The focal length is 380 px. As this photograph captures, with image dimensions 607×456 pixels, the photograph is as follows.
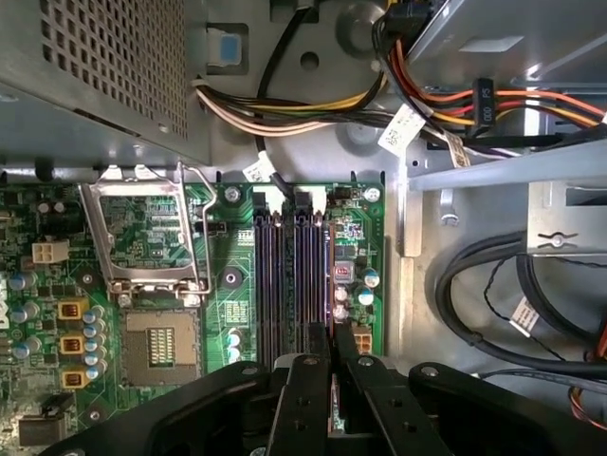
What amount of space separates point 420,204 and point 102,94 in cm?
15.9

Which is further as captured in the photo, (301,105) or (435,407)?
(301,105)

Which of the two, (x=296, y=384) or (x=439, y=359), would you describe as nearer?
(x=296, y=384)

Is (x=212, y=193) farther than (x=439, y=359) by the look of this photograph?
No

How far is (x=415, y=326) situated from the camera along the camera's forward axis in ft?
0.712

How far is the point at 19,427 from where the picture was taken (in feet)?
0.655

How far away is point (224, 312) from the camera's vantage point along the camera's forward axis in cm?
19.8

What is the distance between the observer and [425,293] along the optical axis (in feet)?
0.707

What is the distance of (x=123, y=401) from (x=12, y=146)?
0.141 meters

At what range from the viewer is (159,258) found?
0.194m

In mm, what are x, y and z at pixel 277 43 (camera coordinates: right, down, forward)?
(-14, -100, 197)

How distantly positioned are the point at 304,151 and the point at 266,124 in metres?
0.025

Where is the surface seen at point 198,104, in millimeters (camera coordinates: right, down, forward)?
(-51, -61, 180)

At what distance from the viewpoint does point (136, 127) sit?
10.8 centimetres

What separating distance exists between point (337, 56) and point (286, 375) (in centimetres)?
16.2

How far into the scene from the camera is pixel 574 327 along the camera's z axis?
0.179 meters

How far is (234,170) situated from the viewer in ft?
0.658

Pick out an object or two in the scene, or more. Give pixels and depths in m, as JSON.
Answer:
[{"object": "ram", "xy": [330, 270], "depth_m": 0.192}, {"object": "perforated metal box", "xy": [104, 67], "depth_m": 0.090}, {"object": "open processor socket", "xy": [156, 343], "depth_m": 0.198}]
